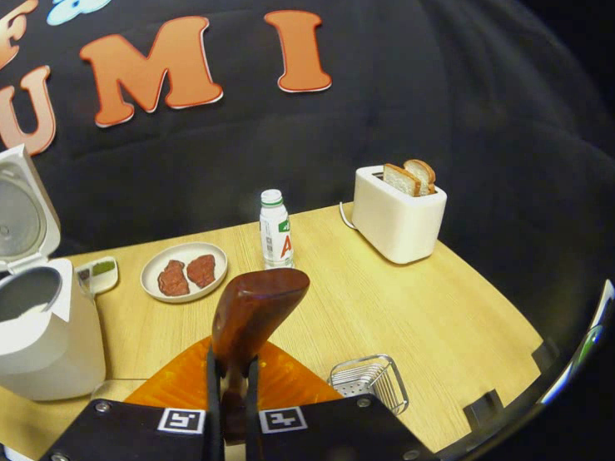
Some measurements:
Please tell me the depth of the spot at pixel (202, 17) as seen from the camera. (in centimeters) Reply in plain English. In this image, the depth of the spot at pixel (202, 17) is roughly 44.0 cm.
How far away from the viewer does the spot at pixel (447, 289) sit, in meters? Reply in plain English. The spot at pixel (447, 289) lies at roughly 0.460 m from the camera.
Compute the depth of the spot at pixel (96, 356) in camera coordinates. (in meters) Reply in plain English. The distance from the camera to the spot at pixel (96, 356) is 0.264 m.
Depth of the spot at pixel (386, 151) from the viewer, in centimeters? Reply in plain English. The range from the camera to the spot at pixel (386, 151) is 85.5 cm.
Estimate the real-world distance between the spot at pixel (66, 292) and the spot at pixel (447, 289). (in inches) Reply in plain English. The real-world distance between the spot at pixel (66, 292) and the spot at pixel (447, 289) is approximately 26.2 in.
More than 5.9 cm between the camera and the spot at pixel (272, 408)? Yep.
